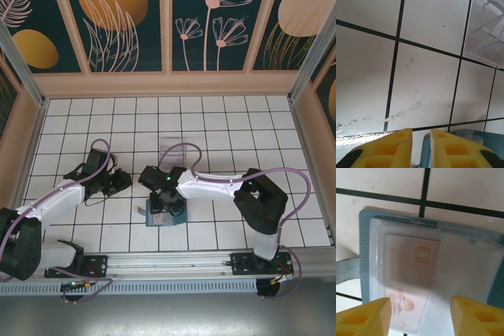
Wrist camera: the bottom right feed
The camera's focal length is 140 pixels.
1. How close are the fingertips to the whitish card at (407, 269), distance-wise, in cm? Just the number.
2.6
